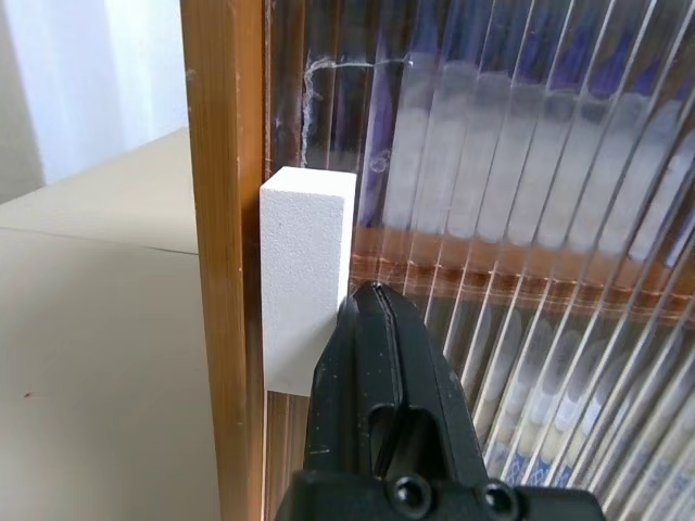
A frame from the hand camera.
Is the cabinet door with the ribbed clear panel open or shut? It looks shut.
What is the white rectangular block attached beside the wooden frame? A door handle.
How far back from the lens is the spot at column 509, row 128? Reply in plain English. I'd estimate 94 mm.
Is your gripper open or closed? Your gripper looks closed, with its black fingers together.
